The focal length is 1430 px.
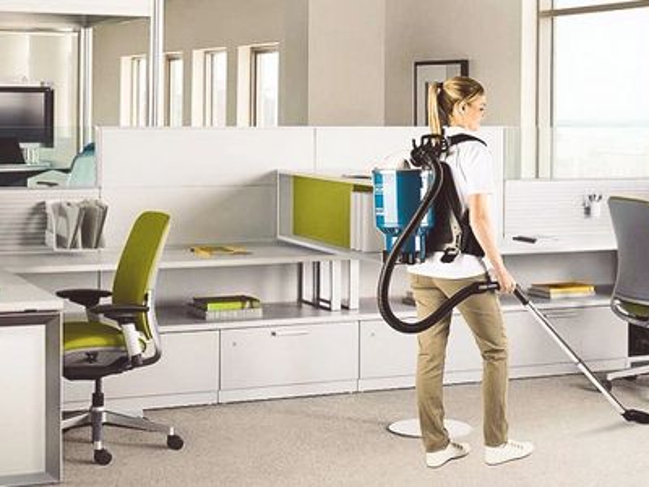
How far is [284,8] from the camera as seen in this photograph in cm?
1106

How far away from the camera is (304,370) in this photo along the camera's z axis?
626cm

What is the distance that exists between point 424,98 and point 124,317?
602cm

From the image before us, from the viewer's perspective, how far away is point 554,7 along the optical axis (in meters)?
9.98

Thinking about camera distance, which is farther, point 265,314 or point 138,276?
point 265,314

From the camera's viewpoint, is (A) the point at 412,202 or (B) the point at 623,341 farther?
(B) the point at 623,341

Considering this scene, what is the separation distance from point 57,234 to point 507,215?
2305 millimetres

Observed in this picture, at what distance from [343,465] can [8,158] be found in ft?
7.03

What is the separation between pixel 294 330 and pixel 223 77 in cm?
817

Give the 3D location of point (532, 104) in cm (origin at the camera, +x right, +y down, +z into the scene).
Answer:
(147, -98, 1004)

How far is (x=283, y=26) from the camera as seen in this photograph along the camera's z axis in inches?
436

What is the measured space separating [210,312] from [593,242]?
6.53ft

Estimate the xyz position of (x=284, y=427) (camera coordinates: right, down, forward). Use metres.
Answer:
(-0.16, 0.73, 5.69)

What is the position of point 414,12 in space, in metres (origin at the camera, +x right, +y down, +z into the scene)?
(0.69, -1.76, 10.87)

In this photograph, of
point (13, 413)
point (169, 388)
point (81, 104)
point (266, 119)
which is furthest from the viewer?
point (266, 119)

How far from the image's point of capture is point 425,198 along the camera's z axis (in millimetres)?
4574

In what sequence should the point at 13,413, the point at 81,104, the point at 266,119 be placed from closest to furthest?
1. the point at 13,413
2. the point at 81,104
3. the point at 266,119

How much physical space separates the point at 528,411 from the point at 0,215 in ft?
7.85

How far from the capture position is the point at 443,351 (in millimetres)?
4944

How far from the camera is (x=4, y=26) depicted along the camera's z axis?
7.30 meters

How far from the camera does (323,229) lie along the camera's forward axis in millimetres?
6376

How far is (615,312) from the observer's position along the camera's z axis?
6.43 m

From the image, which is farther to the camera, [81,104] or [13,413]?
[81,104]
